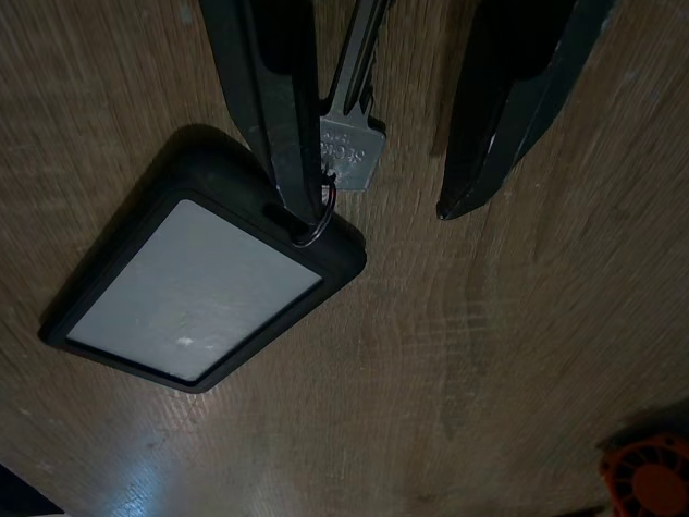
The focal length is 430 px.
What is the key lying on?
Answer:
A wood-grain surface
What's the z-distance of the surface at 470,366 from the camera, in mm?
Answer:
About 199 millimetres from the camera.
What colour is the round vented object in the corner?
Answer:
Orange-red
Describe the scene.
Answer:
A dim view looks down on a brown wood-grain surface, with two dark gripper fingers reaching in from the top. Near the left finger, a metal key is joined by a ring to a black-framed tag with a pale grey panel. Part of an orange-red vented object shows in the bottom right corner.
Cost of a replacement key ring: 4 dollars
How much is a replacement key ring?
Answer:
A replacement key ring costs 4 dollars.
